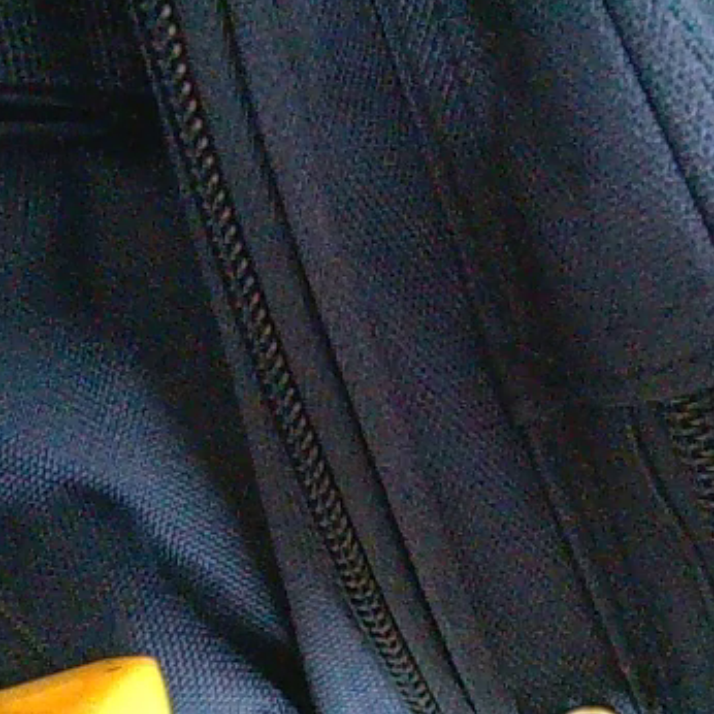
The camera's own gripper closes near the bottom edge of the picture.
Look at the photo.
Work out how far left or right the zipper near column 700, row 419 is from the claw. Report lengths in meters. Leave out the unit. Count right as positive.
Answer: +0.025
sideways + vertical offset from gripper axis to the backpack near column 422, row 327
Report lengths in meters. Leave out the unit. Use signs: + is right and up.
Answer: -0.003, +0.040
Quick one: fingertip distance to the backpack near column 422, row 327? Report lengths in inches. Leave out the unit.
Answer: 1.7
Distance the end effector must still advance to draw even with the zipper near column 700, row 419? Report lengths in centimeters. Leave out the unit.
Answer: 0.5
